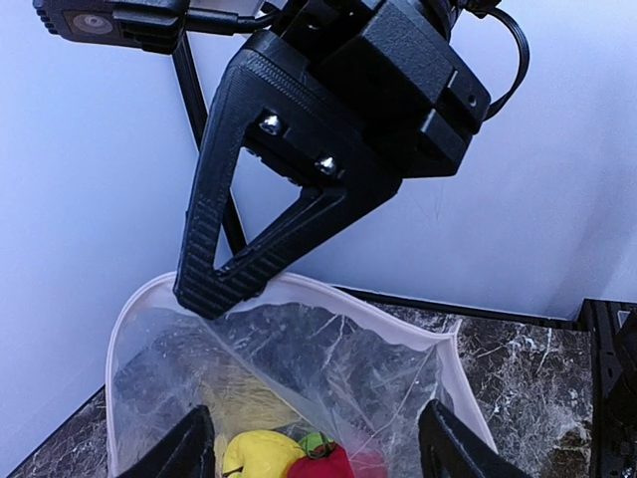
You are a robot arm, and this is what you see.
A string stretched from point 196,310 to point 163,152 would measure 60.4cm.
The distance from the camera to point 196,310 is 10.4cm.
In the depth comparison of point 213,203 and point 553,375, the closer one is point 213,203.
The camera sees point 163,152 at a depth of 61.7cm.
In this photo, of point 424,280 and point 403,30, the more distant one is point 424,280.
